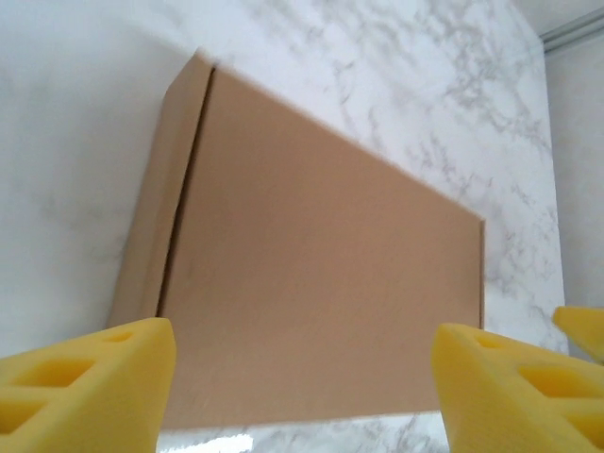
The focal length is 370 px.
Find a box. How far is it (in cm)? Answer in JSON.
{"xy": [305, 268], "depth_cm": 19.3}
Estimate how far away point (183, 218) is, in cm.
15.2
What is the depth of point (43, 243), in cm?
16.5
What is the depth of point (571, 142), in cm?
69.2
